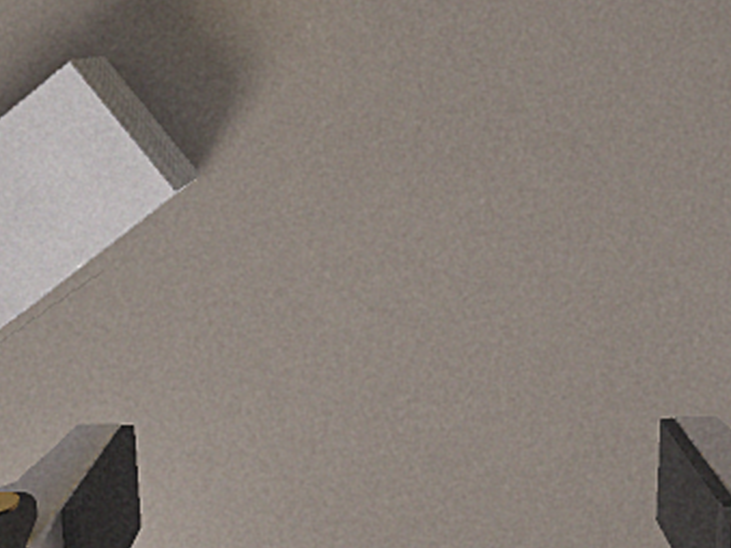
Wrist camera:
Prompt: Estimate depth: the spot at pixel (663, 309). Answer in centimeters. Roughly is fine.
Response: 25 cm

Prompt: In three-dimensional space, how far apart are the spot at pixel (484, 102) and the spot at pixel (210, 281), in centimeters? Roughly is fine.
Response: 10 cm

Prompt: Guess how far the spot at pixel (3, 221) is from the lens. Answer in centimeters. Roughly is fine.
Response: 23 cm

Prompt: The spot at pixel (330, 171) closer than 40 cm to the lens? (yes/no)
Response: yes

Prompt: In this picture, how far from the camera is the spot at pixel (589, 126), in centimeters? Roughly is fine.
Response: 24 cm

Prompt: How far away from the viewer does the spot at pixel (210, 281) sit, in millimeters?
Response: 261 mm

